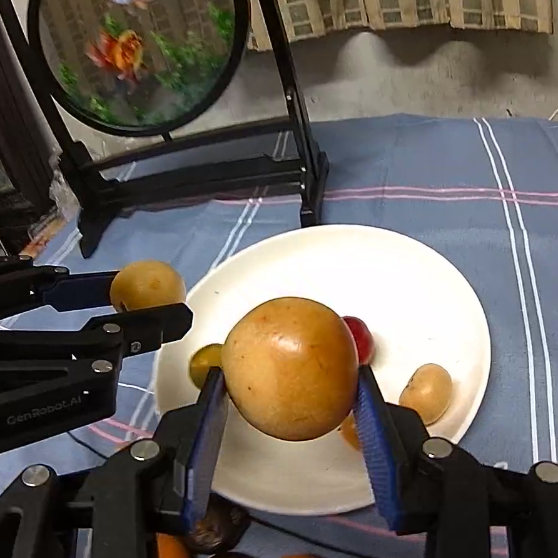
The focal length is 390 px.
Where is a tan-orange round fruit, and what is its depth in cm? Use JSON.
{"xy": [289, 357], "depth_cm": 10.1}
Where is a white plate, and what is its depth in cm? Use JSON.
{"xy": [421, 312], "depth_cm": 29.8}
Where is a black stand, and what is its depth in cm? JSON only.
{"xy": [101, 196], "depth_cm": 53.2}
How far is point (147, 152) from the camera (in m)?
0.458
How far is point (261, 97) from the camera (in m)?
1.041
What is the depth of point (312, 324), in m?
0.106
